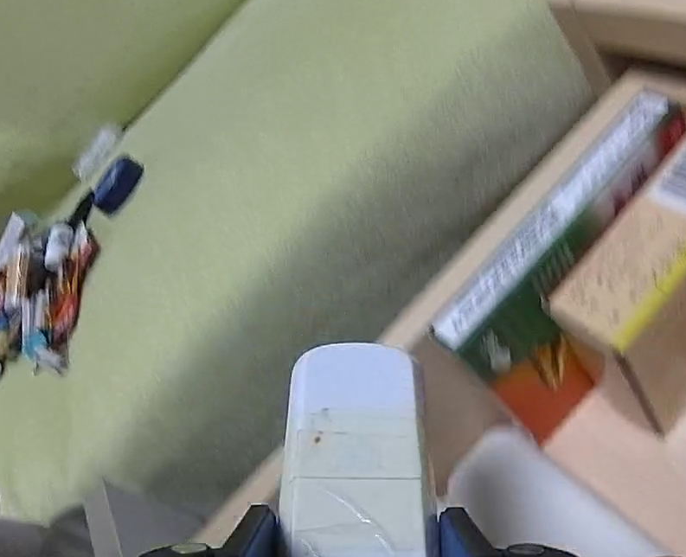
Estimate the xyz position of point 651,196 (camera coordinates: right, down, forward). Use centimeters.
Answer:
(11.7, -3.4, 22.5)

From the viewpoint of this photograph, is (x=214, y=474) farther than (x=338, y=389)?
Yes

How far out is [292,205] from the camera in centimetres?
47.1

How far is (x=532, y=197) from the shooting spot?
0.251 m

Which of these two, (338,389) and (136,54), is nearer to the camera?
(338,389)

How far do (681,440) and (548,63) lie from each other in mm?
354

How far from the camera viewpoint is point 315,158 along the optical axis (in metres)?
0.486

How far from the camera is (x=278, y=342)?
466 millimetres

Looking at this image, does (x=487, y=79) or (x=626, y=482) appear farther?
(x=487, y=79)

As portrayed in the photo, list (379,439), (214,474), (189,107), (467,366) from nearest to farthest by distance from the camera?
(379,439) < (467,366) < (214,474) < (189,107)

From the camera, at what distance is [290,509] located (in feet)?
0.391

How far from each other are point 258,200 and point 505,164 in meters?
0.198

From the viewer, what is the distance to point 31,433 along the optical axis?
0.530 meters

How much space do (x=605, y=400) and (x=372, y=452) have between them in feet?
0.592

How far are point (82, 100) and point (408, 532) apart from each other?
91.7cm

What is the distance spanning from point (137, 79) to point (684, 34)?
842mm

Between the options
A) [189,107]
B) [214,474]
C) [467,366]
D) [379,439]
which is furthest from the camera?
[189,107]

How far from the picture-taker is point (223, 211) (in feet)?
1.704

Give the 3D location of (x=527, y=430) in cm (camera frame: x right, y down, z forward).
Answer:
(8.0, 6.5, 26.6)

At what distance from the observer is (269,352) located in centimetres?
46.5

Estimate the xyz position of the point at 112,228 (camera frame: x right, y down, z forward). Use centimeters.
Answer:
(-24.5, -5.7, 65.4)

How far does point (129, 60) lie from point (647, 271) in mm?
861

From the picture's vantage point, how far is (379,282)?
48.9cm
